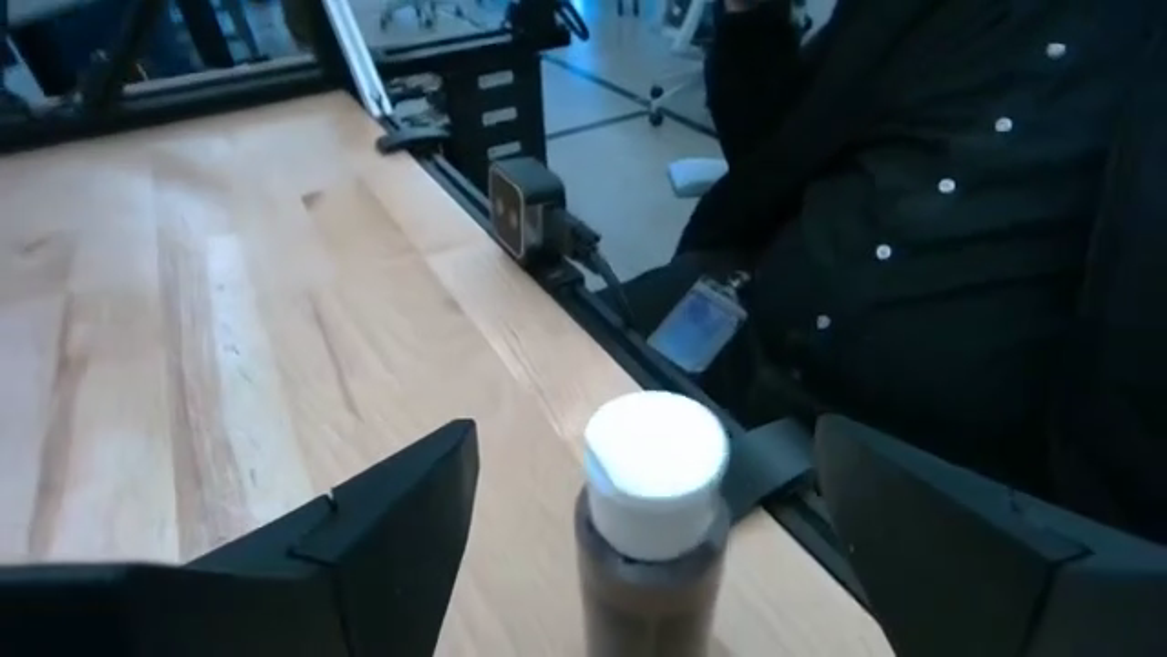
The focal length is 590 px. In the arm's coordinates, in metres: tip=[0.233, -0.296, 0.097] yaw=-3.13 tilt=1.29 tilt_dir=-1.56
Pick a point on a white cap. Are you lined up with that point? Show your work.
White cap: pixel (651, 521)
Going straight down, the gripper lands at: (642, 445)
Gap right in the picture ≈ 0.002 m
Gap up in the picture ≈ -0.009 m
Picture right, in the arm's axes = (cos(yaw), sin(yaw)) = (cos(-3.13), sin(-3.13)) = (-1.000, -0.012)
Picture up, in the arm's axes = (-sin(yaw), cos(yaw)) = (0.012, -1.000)
Move = gap right · picture right + gap up · picture up = 0.002 · (-1.000, -0.012) + (-0.009) · (0.012, -1.000) = (-0.002, 0.009) m
Target = tip + move = (0.233, -0.296) + (-0.002, 0.009) = (0.231, -0.287) m
Distance to move = √((-0.002)² + 0.009²) = 0.009 m
Lined up (within 0.02 m)? 0.009 < 0.02, so yes
